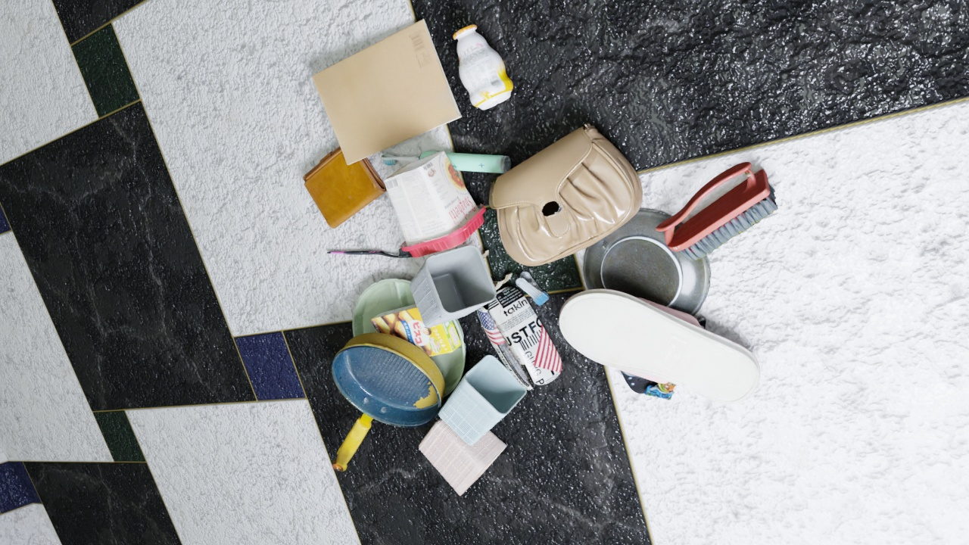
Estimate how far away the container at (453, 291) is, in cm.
104.5
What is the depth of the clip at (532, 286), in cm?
105.9
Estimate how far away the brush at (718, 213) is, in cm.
86.7
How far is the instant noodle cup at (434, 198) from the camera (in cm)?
102.5
